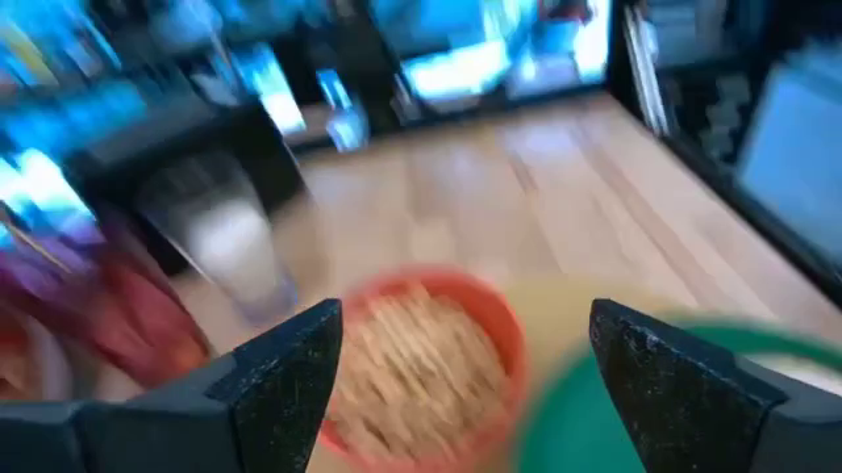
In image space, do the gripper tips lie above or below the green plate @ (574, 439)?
Above
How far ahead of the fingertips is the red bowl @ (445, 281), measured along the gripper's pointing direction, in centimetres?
20.2
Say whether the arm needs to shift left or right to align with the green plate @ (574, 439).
right
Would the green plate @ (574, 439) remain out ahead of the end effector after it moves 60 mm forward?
Yep
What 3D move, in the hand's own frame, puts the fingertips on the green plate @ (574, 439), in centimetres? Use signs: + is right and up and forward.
(8.6, -16.0, 11.8)
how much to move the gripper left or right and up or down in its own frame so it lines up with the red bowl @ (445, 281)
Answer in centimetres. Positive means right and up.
(0.5, -8.7)
